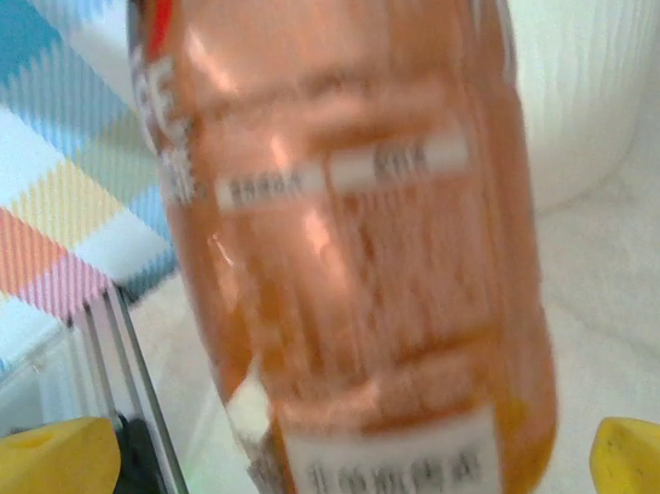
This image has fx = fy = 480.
If I'm looking through this camera, how far away is the surface at <9, 245>? (in inches) A rough figure will do. 22 in.
which is nearer, the surface at <44, 64> or the surface at <0, 451> The surface at <0, 451>.
Measure the surface at <548, 279> to the surface at <44, 64>, straight line. (in inches) A rough figure will do. 20 in.
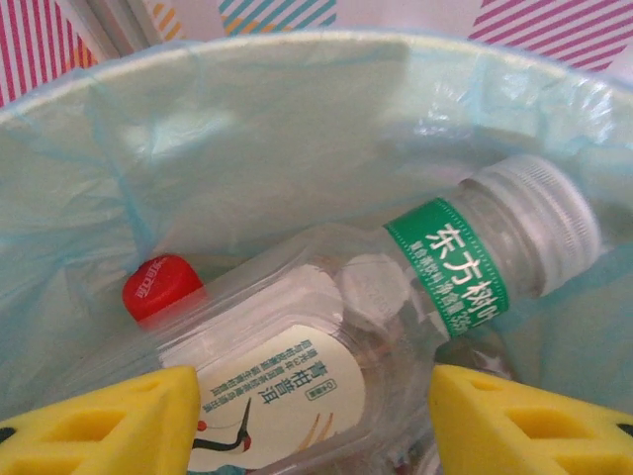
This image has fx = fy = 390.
If I'm looking through this camera, how far away is the surface at <478, 40>? (in inches) A rough figure will do. 10 in.
which is nearer, the surface at <287, 127> or the surface at <452, 459> The surface at <452, 459>.
Measure the surface at <153, 440> to the surface at <181, 70>, straight line. (in inches) A rough figure will do. 3 in.
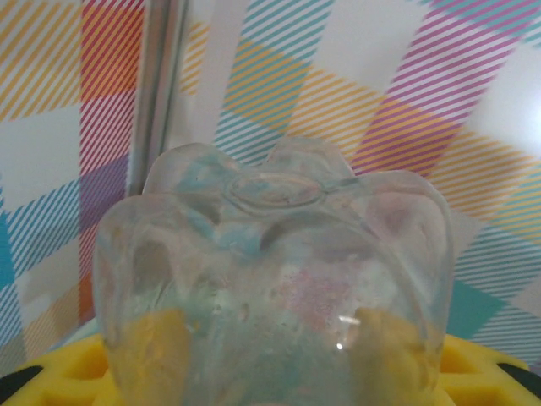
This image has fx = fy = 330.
If I'm looking through this camera, how far away is the surface at <445, 103>? (in inches) A rough figure will do. 14 in.
which is nearer, the surface at <209, 112> or the surface at <172, 13> The surface at <172, 13>.
Measure the surface at <445, 103> to the surface at <209, 112>, straight line. (in inches) A rough figure will do. 11 in.
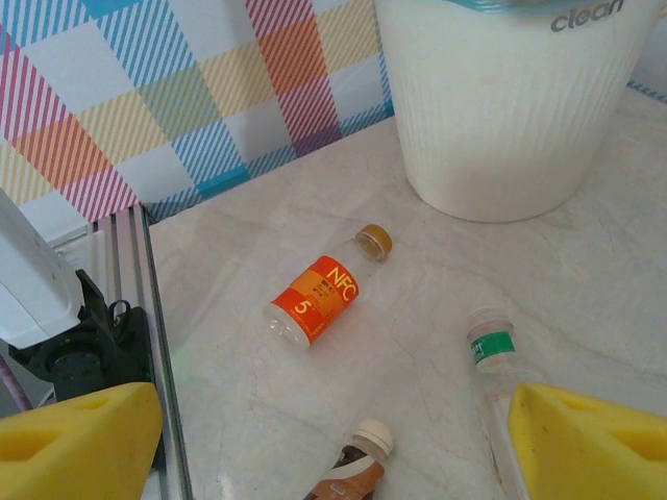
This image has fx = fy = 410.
If I'm looking through this camera, how far away is the surface at <651, 144>? (in inches) A rough figure will do. 20 in.
which is nearer, the surface at <240, 283> or the surface at <228, 152> The surface at <240, 283>.
Measure the surface at <228, 152> to the surface at <227, 376>, straight line. (in inches) A rough figure will do. 15 in.
